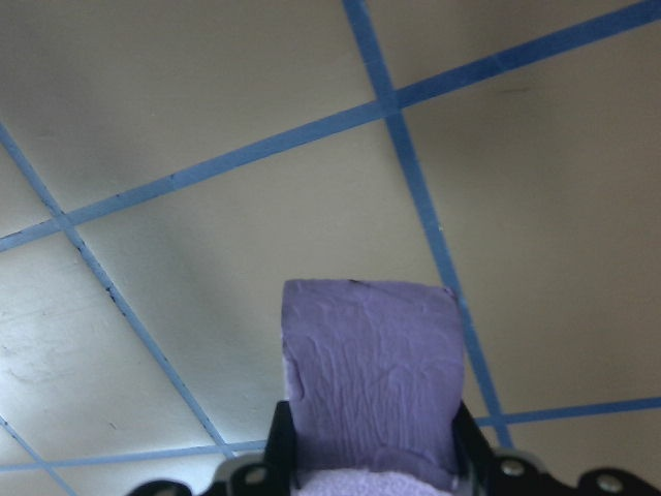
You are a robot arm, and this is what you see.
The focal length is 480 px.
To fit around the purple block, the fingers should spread 5.0cm.
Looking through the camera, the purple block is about 13.6cm away.
